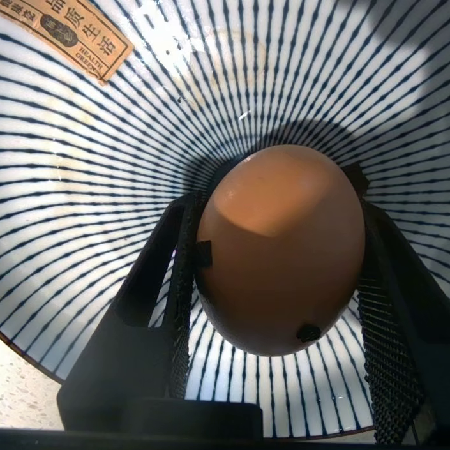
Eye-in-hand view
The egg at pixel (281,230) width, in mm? Roughly 39 mm.
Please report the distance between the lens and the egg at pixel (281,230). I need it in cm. Roughly 8.9 cm.
